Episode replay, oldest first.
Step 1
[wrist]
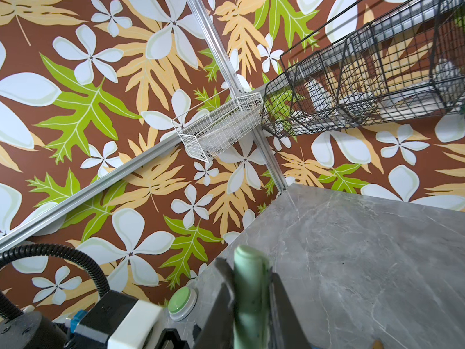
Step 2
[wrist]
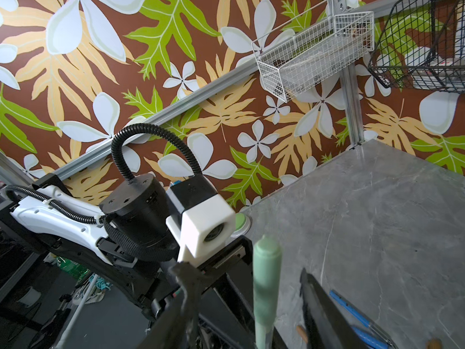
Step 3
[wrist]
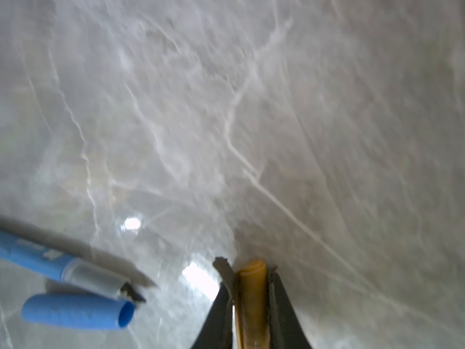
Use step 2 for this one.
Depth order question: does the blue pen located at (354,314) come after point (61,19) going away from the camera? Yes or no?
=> No.
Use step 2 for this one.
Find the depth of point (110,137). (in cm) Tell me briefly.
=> That's 61.2 centimetres.
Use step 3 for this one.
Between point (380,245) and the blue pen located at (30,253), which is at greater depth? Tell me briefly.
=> It would be the blue pen located at (30,253).
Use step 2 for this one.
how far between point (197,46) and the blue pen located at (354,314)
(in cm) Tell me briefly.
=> Estimated: 69.1 centimetres.
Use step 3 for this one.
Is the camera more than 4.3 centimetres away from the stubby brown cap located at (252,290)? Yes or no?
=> Yes.
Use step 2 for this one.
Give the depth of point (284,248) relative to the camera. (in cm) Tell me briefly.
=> 53.7 centimetres, roughly.
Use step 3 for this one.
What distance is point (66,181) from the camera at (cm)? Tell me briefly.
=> Somewhere near 11.6 centimetres.
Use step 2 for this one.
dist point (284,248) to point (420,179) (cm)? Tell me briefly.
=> roughly 40.4 centimetres
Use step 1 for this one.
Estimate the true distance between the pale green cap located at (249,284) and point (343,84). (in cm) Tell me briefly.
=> Somewhere around 49.2 centimetres.
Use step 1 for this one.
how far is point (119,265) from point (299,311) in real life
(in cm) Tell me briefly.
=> I get 54.3 centimetres.
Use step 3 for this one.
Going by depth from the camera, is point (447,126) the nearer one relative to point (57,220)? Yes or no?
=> Yes.
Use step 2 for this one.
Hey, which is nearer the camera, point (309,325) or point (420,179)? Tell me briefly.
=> Point (309,325), by the look of it.
